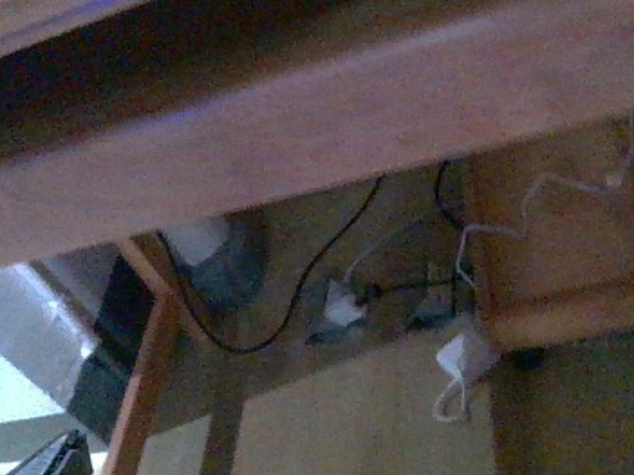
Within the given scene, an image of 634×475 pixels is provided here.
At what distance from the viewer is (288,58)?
0.205 m

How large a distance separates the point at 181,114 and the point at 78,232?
72 millimetres

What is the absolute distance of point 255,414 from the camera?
106.0 centimetres

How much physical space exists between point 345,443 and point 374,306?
0.242m

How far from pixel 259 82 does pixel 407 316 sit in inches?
35.74

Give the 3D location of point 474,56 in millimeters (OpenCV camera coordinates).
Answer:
(41, -47, 192)

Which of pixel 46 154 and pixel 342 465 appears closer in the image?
pixel 46 154

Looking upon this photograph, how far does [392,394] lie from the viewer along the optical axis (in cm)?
99.5

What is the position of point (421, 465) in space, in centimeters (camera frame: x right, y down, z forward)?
(13.5, 29.3, 90.3)

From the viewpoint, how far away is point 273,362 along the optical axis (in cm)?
112.4

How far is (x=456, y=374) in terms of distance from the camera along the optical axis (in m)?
0.960

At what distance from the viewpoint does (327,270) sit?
122.6 cm

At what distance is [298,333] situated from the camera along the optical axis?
3.762ft

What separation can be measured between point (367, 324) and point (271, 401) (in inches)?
7.43

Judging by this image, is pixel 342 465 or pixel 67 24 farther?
pixel 342 465

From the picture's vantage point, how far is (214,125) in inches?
8.56

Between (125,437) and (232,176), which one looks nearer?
(232,176)

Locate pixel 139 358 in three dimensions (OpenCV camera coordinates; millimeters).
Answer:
(-267, 183, 1076)

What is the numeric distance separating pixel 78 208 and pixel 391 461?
0.758 m

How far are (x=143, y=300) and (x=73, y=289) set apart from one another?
158 mm

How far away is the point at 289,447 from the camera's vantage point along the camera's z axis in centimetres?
99.6
